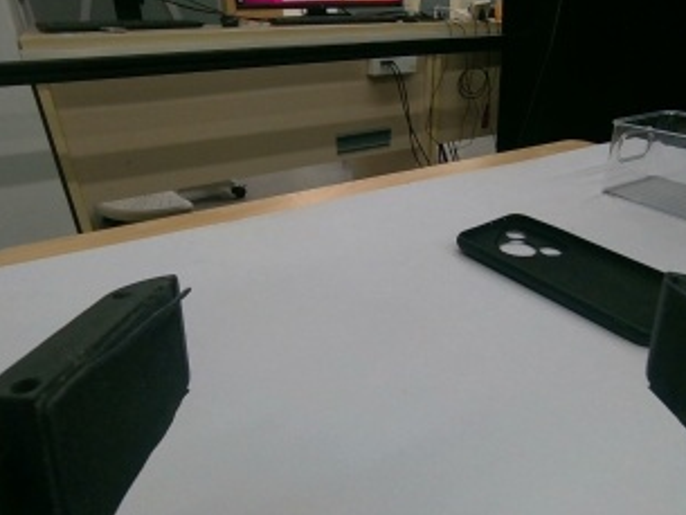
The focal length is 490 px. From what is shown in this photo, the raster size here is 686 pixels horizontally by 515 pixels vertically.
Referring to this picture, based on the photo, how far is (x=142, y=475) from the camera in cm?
20.7

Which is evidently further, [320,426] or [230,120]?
[230,120]

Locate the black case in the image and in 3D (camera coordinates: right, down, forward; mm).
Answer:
(565, 273), at (162, 11, 346)

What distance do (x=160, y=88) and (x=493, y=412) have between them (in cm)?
134.8

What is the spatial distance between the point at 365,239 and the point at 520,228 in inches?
5.27

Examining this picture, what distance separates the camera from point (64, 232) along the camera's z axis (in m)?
1.350

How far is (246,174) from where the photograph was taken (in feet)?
5.082

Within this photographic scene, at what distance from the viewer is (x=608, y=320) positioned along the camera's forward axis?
285mm

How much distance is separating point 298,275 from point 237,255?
64mm

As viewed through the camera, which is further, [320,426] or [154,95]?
[154,95]

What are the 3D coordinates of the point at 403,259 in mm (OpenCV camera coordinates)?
(48, 2, 378)

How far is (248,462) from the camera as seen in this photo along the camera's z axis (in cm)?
21.2

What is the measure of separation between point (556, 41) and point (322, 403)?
1.553 m

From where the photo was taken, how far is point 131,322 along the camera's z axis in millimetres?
75

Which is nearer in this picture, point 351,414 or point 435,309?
point 351,414

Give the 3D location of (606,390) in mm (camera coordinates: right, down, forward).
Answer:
(134, 68, 240)

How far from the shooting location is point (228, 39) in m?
1.335

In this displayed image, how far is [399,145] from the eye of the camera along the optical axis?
1.745 m
